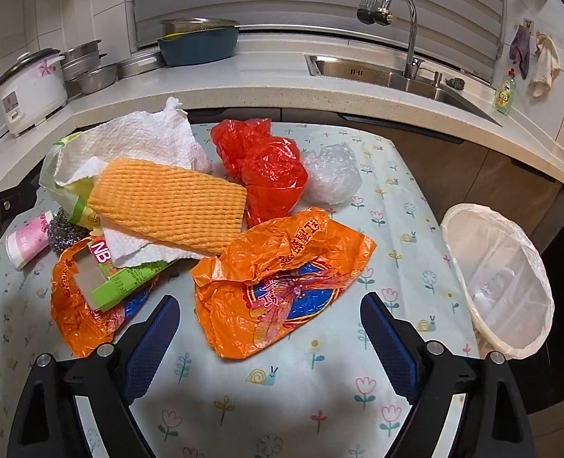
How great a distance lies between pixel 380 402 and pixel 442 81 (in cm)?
114.0

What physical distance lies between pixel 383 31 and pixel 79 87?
1.133 meters

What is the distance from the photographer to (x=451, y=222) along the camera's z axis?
0.981 feet

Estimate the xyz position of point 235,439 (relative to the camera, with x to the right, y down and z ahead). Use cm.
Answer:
(-2.8, 13.5, 11.5)

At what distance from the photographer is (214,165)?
1.051 ft

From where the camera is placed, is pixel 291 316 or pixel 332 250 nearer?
pixel 291 316

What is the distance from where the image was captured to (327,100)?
397 millimetres

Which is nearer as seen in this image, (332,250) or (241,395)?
(241,395)

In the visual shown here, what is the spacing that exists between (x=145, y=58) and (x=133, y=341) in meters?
0.905

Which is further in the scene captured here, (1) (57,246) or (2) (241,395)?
(1) (57,246)

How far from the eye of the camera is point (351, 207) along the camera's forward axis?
266 mm

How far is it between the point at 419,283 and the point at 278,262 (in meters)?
0.131

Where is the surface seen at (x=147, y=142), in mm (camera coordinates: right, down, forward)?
(-125, -82, 199)

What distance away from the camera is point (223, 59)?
64.6 cm

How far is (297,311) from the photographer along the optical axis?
17.4 cm

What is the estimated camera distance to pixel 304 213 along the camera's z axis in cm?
20.9

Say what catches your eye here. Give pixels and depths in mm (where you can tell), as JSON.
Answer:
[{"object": "green box", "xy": [125, 278], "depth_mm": 154}, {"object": "clear plastic wad", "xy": [331, 174]}, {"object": "sink", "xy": [389, 74], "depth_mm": 727}, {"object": "red bag", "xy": [265, 162], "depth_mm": 211}, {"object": "white liner", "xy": [502, 278]}]

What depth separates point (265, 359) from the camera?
0.511 ft
